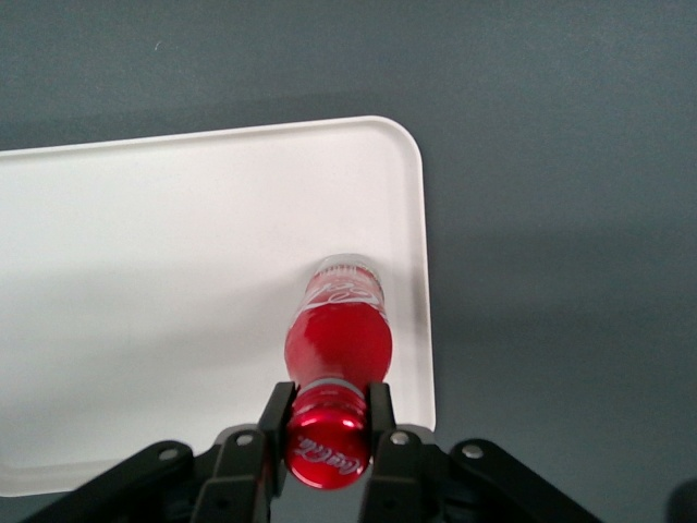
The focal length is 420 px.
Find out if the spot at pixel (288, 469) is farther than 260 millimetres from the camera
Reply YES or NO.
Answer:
NO
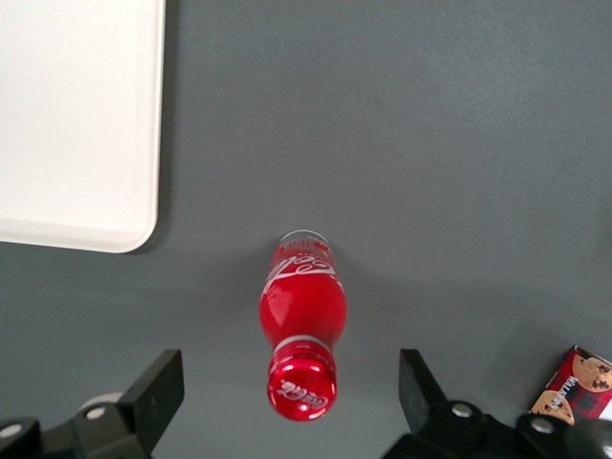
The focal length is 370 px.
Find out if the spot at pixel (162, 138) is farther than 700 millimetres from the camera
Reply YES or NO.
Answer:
NO
